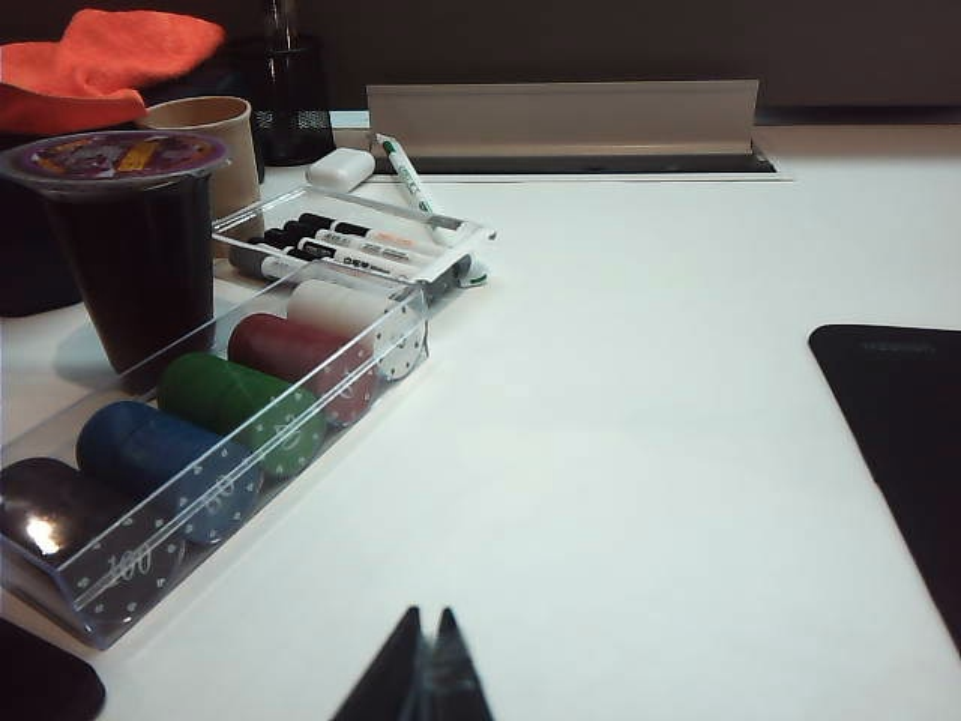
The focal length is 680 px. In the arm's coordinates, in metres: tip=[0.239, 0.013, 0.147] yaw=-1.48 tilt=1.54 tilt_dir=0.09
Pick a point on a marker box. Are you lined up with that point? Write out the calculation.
Marker box: at (353, 248)
Where the gripper would land if lowered vertically: below the picture
Offset right in the picture: about -0.089 m
Offset up in the picture: about 0.355 m
Picture right, in the arm's axes = (cos(yaw), sin(yaw)) = (cos(-1.48), sin(-1.48)) = (0.091, -0.996)
Picture up, in the arm's axes = (-sin(yaw), cos(yaw)) = (0.996, 0.091)
Move = offset right * picture right + offset up * picture up = -0.089 * (0.091, -0.996) + 0.355 * (0.996, 0.091) = (0.345, 0.121) m
New position = tip + move = (0.239, 0.013) + (0.345, 0.121) = (0.584, 0.134) m
Distance to move = sqrt(0.345^2 + 0.121^2) = 0.366 m
Lined up (within 0.02 m)? 0.366 >= 0.02, so no
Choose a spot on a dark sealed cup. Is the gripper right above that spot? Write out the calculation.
Dark sealed cup: at (128, 242)
Where the gripper would land if lowered vertically: below the picture
Offset right in the picture: about -0.152 m
Offset up in the picture: about 0.219 m
Picture right, in the arm's axes = (cos(yaw), sin(yaw)) = (cos(-1.48), sin(-1.48)) = (0.091, -0.996)
Picture up, in the arm's axes = (-sin(yaw), cos(yaw)) = (0.996, 0.091)
Move = offset right * picture right + offset up * picture up = -0.152 * (0.091, -0.996) + 0.219 * (0.996, 0.091) = (0.204, 0.171) m
New position = tip + move = (0.239, 0.013) + (0.204, 0.171) = (0.443, 0.184) m
Distance to move = sqrt(0.204^2 + 0.171^2) = 0.266 m
Lined up (within 0.02 m)? 0.266 >= 0.02, so no
